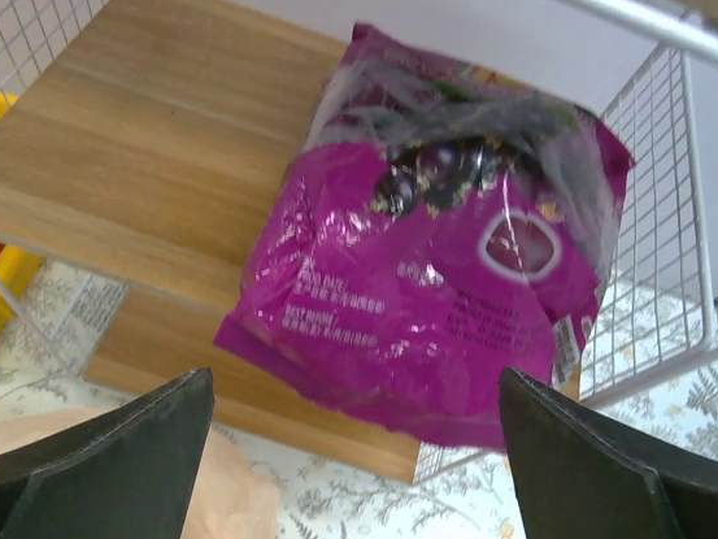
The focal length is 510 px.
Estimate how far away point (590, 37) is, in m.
0.374
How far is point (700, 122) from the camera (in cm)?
42.3
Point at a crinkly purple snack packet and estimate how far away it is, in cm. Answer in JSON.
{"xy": [431, 256], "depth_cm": 15.9}
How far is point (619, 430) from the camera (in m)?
0.099
